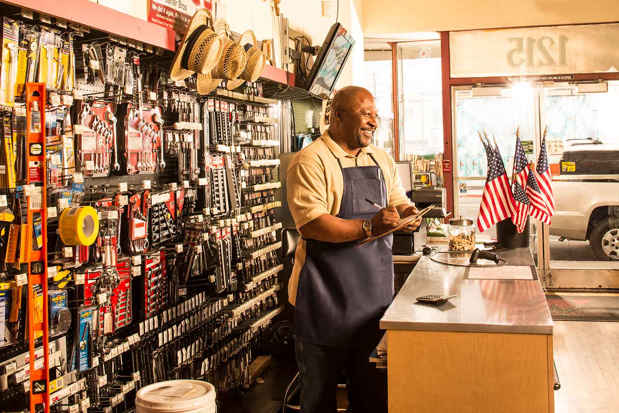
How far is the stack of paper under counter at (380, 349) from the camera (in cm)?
252.9
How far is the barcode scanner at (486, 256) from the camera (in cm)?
368.2
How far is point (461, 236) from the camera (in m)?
4.094
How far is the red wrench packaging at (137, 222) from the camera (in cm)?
303.1
